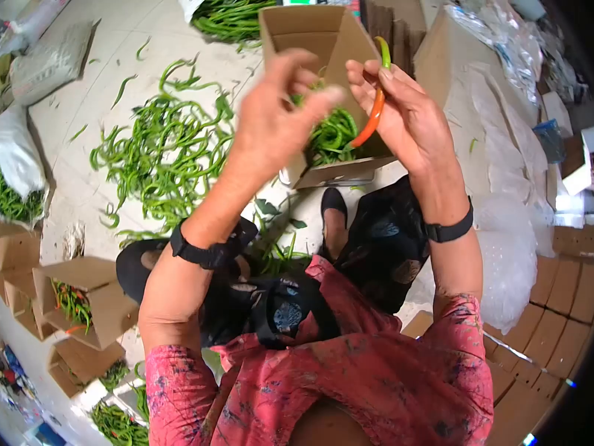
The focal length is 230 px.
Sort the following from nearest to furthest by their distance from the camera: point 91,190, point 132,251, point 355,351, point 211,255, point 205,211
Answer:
1. point 205,211
2. point 211,255
3. point 355,351
4. point 132,251
5. point 91,190

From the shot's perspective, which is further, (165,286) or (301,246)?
(301,246)

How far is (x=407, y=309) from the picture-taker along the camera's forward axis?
0.811 metres

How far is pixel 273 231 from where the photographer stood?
73.8 centimetres

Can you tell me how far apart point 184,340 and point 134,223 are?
0.685 metres

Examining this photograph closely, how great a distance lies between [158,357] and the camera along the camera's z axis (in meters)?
0.188

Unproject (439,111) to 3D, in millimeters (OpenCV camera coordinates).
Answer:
(140, -101, 168)

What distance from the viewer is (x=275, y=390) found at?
7.86 inches

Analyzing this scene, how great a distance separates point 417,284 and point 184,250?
18.11 inches

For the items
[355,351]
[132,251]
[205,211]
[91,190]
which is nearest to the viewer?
[205,211]

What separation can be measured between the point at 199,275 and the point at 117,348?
3.367 ft

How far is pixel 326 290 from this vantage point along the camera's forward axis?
0.410 m

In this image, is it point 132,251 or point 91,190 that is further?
point 91,190

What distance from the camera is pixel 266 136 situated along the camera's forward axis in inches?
6.97

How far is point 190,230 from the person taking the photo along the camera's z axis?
20.4 centimetres

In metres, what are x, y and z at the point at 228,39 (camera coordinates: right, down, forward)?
(-0.253, -0.740, 0.672)

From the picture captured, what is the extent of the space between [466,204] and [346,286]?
278 mm

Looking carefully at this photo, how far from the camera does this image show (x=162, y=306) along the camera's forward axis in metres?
0.222

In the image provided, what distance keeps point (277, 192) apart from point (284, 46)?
1.466 ft

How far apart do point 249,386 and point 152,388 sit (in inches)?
4.41

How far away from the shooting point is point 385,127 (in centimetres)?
21.8

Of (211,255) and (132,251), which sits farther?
(132,251)

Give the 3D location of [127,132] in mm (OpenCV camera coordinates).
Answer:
(-664, -356, 670)
